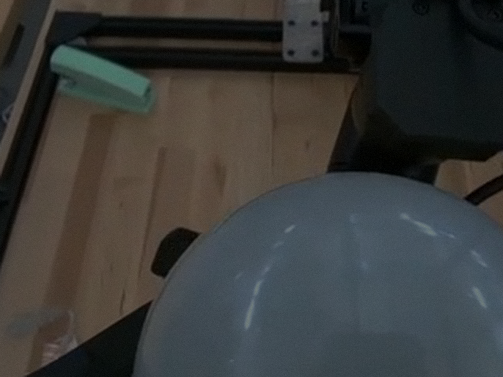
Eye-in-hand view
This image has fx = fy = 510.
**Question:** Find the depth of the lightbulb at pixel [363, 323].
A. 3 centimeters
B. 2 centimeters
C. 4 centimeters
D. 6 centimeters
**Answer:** D.

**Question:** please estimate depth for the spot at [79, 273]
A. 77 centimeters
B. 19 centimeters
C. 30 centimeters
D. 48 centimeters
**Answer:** D.

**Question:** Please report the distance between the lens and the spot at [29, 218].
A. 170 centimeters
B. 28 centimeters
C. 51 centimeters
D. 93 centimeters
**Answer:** C.

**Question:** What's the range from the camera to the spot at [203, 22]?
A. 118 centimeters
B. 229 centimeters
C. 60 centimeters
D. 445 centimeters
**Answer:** C.

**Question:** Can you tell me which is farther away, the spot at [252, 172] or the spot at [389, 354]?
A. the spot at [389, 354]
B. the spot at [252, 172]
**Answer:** B.

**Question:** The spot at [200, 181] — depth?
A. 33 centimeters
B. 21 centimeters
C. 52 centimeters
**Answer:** C.

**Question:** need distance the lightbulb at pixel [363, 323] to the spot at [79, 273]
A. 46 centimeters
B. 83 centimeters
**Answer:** A.

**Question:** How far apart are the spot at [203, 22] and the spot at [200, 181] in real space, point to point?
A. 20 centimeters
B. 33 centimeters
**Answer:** A.

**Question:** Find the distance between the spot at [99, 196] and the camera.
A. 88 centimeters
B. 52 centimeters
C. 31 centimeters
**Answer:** B.

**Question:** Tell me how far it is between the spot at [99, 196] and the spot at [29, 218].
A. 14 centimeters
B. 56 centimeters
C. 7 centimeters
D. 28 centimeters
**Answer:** C.

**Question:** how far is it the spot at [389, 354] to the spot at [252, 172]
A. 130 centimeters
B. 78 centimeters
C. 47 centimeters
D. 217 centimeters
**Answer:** C.

